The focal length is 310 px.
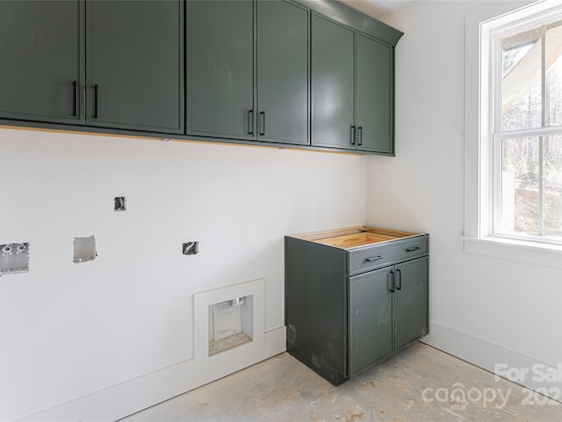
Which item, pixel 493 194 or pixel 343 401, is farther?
pixel 493 194

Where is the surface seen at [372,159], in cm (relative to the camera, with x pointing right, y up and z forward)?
(88, 49, 294)

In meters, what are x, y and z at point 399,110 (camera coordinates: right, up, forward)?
(1.03, 0.88, 2.68)

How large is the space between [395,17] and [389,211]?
170 centimetres

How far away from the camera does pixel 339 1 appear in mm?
2165

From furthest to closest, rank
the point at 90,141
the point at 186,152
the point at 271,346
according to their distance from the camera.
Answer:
the point at 271,346 → the point at 186,152 → the point at 90,141

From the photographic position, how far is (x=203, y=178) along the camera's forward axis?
2.02 m

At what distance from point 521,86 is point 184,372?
2.96 m

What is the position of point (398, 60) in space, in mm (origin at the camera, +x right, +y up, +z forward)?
(1020, 1303, 2667)

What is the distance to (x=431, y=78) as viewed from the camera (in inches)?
97.0

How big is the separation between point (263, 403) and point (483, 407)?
131cm

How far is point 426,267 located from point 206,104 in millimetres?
2087

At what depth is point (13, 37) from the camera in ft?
3.87

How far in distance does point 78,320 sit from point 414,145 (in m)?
2.66

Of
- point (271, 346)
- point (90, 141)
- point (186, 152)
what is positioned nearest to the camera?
point (90, 141)

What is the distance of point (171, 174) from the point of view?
1.88 meters

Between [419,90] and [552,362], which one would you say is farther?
[419,90]

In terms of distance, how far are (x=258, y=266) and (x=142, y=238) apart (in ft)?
2.80

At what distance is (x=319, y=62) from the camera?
2.12 meters

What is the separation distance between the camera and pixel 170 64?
1.53 metres

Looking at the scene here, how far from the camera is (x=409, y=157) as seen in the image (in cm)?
264

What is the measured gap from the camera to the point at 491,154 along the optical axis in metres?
2.25

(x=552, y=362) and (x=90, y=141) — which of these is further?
(x=552, y=362)
